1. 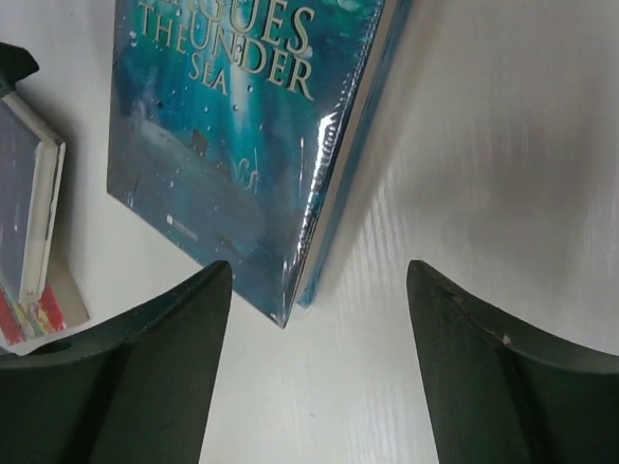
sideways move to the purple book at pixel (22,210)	0.232 meters to the left
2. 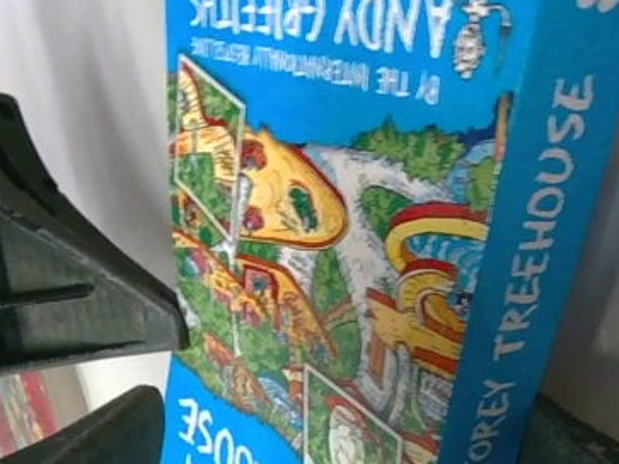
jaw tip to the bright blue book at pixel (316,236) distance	0.036 meters
